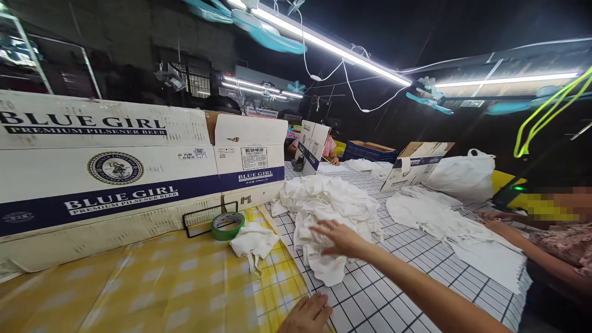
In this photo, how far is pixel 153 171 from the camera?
0.387 meters

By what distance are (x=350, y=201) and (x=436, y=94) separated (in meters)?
1.294

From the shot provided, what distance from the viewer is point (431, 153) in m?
0.952

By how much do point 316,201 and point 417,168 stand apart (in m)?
0.930

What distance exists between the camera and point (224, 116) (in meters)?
0.395

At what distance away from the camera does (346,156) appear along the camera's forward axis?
2662 mm

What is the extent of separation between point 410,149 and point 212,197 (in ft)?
3.289

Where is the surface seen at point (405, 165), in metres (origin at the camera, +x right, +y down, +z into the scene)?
(0.665, -0.010, 0.845)

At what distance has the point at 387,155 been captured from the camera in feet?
7.112

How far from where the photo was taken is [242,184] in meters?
0.538

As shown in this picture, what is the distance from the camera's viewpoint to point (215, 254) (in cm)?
42.6

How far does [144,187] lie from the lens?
392mm

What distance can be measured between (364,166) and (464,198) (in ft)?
2.633

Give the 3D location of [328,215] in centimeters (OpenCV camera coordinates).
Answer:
(11.5, 23.0, 51.1)

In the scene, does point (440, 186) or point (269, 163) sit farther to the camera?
point (440, 186)

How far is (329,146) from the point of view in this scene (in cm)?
164.3

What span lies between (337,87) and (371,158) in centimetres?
275.0

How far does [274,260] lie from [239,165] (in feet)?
1.290

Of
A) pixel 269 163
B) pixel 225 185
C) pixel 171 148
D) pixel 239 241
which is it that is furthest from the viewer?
pixel 269 163

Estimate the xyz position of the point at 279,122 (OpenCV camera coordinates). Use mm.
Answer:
(-55, -209, 513)

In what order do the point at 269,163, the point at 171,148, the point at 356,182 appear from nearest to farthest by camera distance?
the point at 171,148
the point at 269,163
the point at 356,182

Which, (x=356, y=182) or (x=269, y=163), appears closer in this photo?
(x=269, y=163)
